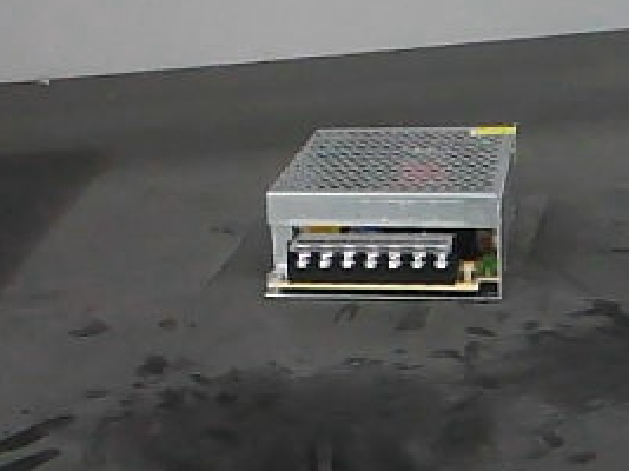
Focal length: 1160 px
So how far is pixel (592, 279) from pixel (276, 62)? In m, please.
0.520 m

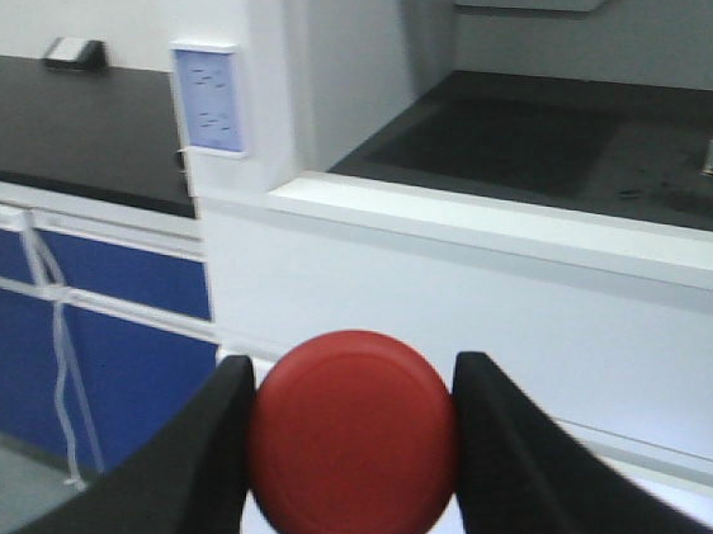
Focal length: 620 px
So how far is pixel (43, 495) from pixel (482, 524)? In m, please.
1.400 m

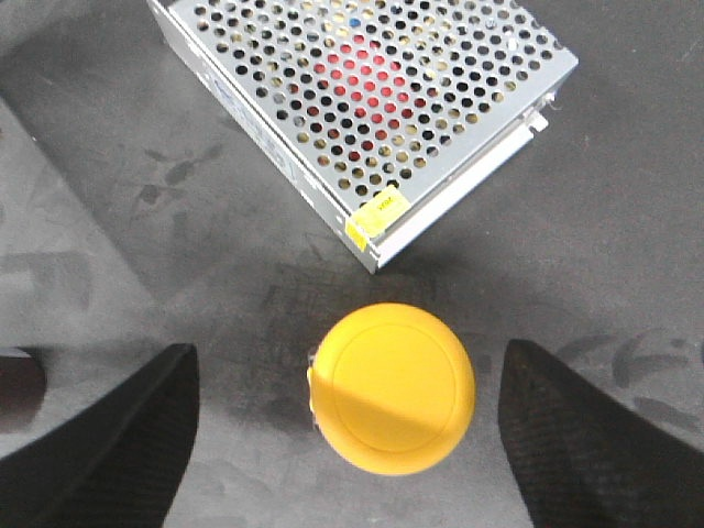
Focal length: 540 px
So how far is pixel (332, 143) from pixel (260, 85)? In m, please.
0.033 m

